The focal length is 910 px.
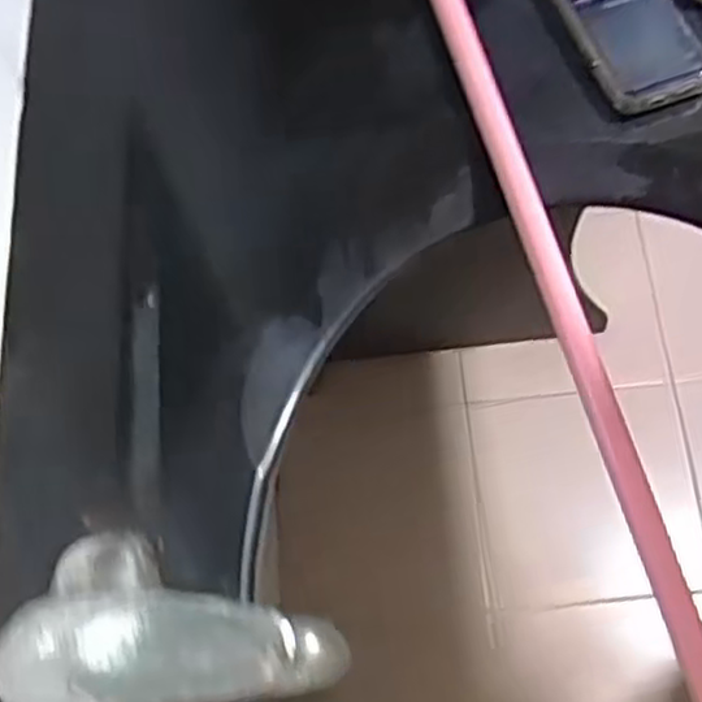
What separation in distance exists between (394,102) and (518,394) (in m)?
0.777

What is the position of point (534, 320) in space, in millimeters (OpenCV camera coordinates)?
(270, -45, 1331)

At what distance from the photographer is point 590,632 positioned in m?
1.148

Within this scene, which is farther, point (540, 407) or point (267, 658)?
point (540, 407)

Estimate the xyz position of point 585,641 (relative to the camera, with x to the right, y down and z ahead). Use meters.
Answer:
(0.303, 0.375, 1.146)

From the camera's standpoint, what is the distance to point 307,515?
1.213 m

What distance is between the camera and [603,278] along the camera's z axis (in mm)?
1285

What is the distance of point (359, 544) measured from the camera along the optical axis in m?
1.202

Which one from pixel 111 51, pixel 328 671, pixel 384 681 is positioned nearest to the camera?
pixel 328 671

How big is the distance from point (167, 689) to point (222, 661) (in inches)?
0.82

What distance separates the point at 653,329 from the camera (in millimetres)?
1291

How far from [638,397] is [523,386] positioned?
16.8cm

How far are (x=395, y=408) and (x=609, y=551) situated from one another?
0.353 metres

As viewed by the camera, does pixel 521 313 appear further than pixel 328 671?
Yes

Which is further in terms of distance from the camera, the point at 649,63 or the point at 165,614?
the point at 649,63

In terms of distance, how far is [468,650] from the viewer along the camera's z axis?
1144 millimetres

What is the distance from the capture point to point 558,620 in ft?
3.786

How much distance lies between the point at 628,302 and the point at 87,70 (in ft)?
2.769

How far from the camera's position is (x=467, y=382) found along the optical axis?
131.5 centimetres

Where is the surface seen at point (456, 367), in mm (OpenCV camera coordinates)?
(155, 24, 1327)

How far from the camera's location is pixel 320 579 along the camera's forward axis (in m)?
1.170

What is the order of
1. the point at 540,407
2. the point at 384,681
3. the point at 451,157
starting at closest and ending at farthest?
the point at 451,157 → the point at 384,681 → the point at 540,407

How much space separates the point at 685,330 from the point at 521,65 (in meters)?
0.836
